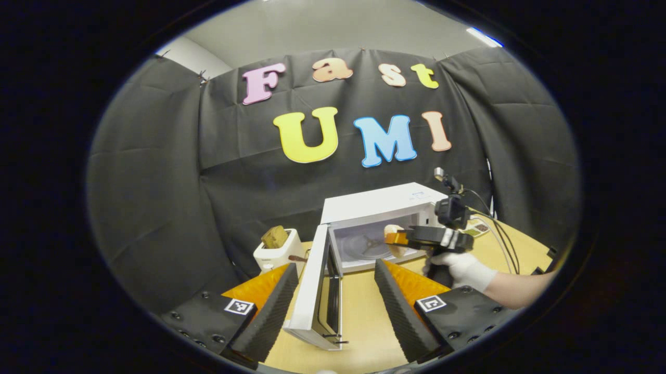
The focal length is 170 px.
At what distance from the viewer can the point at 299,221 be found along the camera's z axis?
883mm

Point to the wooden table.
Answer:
[359, 322]

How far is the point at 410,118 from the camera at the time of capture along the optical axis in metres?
0.90

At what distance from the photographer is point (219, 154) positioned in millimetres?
763

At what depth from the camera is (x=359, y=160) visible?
0.91m

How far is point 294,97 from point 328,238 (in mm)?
901

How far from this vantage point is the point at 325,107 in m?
0.84

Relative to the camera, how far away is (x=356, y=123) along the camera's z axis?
0.87 metres

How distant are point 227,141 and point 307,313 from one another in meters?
0.97

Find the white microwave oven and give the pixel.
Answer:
(382, 221)

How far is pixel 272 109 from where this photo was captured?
0.82 meters

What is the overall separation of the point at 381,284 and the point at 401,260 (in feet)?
1.70

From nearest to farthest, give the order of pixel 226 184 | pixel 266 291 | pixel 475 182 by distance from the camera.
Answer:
pixel 266 291
pixel 226 184
pixel 475 182

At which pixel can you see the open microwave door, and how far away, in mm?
(316, 291), 211 mm

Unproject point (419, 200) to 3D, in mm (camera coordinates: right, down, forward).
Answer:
(293, 37, 502)

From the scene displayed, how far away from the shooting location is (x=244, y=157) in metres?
0.80

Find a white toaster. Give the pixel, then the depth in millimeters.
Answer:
[278,253], 512 millimeters

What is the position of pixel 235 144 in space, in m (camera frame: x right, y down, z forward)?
(-0.539, -0.291, 0.784)

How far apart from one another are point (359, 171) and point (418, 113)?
2.056 feet

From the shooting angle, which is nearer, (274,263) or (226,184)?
(274,263)

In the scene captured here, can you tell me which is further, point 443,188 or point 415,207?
point 443,188
